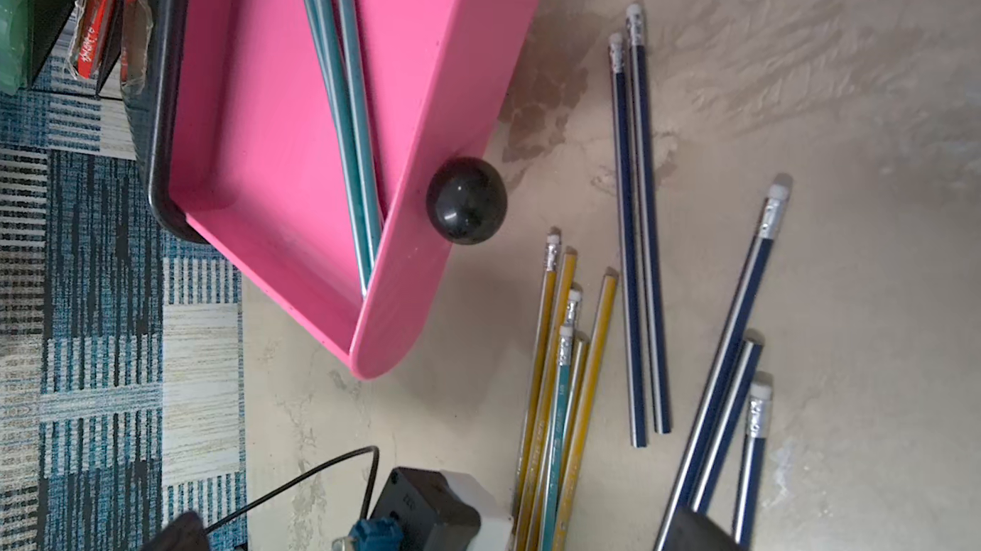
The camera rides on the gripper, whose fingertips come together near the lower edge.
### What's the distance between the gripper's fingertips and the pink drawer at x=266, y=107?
Around 24.4 centimeters

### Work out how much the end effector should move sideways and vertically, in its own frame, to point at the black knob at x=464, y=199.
0.8 centimeters right and 3.2 centimeters up

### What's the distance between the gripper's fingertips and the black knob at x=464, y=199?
Around 10.8 centimeters

